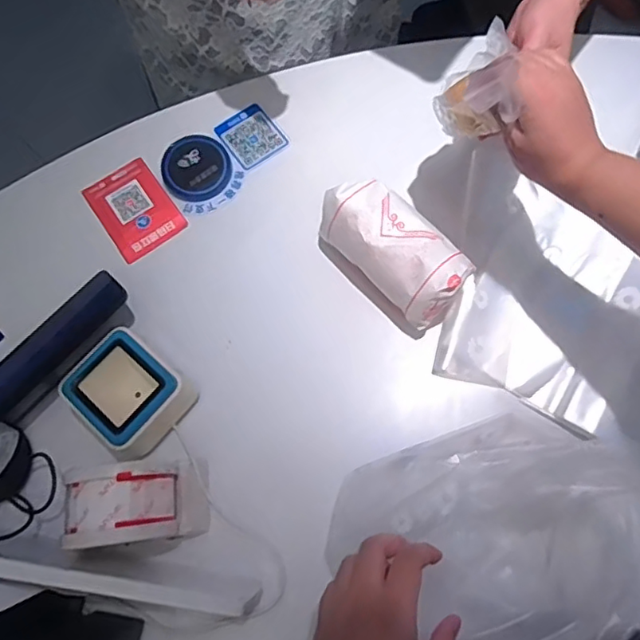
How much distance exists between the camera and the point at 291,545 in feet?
1.788

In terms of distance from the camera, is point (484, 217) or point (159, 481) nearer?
point (159, 481)

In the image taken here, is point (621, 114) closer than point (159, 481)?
No

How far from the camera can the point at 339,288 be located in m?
0.616

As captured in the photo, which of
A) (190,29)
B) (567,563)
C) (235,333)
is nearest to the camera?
(567,563)

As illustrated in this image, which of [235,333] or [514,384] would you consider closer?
[514,384]

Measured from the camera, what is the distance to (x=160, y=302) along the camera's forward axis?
62.8 cm

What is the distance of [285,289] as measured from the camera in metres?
0.624

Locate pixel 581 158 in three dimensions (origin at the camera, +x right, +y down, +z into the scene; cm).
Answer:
(19.3, -12.0, 39.3)

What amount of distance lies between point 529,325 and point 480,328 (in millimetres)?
52

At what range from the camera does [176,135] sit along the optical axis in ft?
2.204

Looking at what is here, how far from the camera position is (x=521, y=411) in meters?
0.547

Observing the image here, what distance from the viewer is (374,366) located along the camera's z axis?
59.6 centimetres

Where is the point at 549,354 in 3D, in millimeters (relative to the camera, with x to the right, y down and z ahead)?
(234, 35, 555)

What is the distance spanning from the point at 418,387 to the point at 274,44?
467mm

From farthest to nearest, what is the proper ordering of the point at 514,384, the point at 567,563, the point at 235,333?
1. the point at 235,333
2. the point at 514,384
3. the point at 567,563

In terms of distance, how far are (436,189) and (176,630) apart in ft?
1.684

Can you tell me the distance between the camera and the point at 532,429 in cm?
54.2

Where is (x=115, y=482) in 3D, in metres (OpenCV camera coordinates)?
(-0.165, 0.131, 0.473)

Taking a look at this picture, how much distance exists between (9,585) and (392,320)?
1.337 ft

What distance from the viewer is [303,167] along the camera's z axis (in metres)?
0.657

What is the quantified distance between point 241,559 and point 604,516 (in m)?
0.337

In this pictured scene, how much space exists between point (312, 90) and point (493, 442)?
1.535ft
